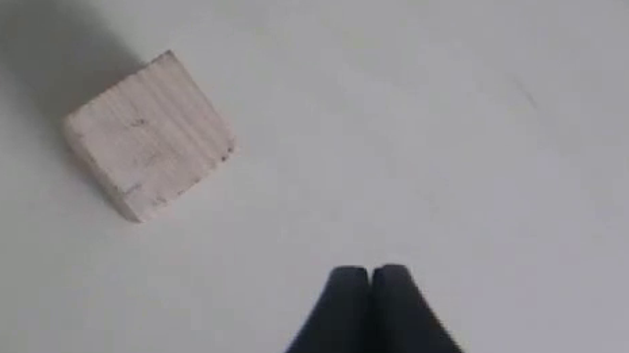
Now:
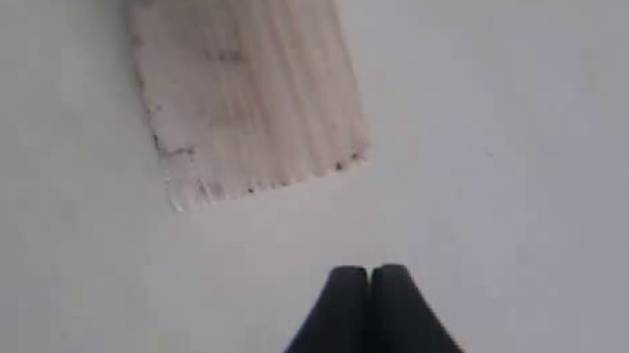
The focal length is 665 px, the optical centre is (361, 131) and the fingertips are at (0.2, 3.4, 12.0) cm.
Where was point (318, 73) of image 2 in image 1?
[191, 111]
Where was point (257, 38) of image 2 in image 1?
[149, 106]
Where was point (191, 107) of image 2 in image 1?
[128, 161]
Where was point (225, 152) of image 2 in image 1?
[158, 177]
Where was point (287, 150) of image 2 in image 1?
[192, 162]
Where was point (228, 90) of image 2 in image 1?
[144, 142]
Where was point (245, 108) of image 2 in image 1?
[159, 148]
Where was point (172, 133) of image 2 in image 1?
[123, 180]
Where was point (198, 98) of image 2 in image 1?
[129, 154]
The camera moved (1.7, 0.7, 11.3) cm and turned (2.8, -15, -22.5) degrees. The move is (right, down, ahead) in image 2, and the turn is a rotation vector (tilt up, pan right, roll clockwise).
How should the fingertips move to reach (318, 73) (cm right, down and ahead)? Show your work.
Same point in image 1: (191, 111)
Lens distortion: small
With the camera's turn undone = (191, 111) rotated by (-2.8, 15, 22.5) degrees = (378, 115)
Parallax in x = 378 - 318 = 60 px
Pixels from centre = 378 - 361 = 17 px
Depth = (focal length * move right - pixels from centre * move ahead) / parallax = (665 * 1.7 - 17 * 11.3) / 60 = (1130.5 - 192.1) / 60 = 938.4 / 60 = 15.6 cm
Right of the camera = (x - centre x) * depth / focal length = (318 - 361) * 15.6 / 665 = -1.0 cm
Down from the camera = (y - centre y) * depth / focal length = (73 - 131) * 15.6 / 665 = -1.4 cm
Offset = (right, down, depth) - fingertips = (-1.0, -1.4, 15.6) - (0.2, 3.4, 12.0) = (-1.2, -4.8, 3.6) cm
Would the fingertips close on that exact spot? no
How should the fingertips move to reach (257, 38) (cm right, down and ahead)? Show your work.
Same point in image 1: (149, 106)
Lens distortion: small
With the camera's turn undone = (149, 106) rotated by (-2.8, 15, 22.5) degrees = (344, 96)
Parallax in x = 344 - 257 = 87 px
Pixels from centre = 344 - 361 = -17 px
Depth = (focal length * move right - pixels from centre * move ahead) / parallax = (665 * 1.7 - (-17) * 11.3) / 87 = (1130.5 - (-192.1)) / 87 = 1322.6 / 87 = 15.2 cm
Right of the camera = (x - centre x) * depth / focal length = (257 - 361) * 15.2 / 665 = -2.4 cm
Down from the camera = (y - centre y) * depth / focal length = (38 - 131) * 15.2 / 665 = -2.1 cm
Offset = (right, down, depth) - fingertips = (-2.4, -2.1, 15.2) - (0.2, 3.4, 12.0) = (-2.6, -5.5, 3.2) cm
Would the fingertips close on that exact spot? no
